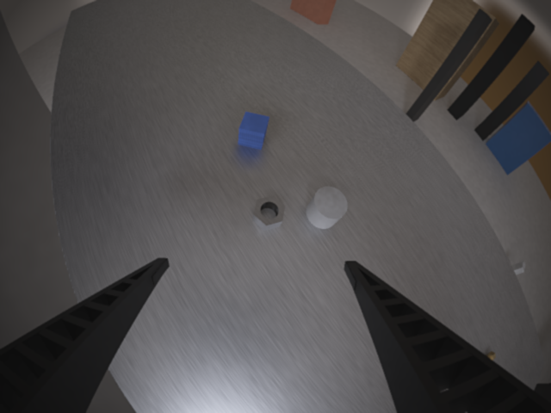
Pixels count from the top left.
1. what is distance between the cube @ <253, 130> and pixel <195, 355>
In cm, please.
21.1
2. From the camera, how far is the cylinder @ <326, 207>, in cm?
20.4
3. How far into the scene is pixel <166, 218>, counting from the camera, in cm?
20.2
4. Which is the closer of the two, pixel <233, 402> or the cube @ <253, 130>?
pixel <233, 402>
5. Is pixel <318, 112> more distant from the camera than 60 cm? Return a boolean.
false
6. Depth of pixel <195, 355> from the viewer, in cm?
15.8
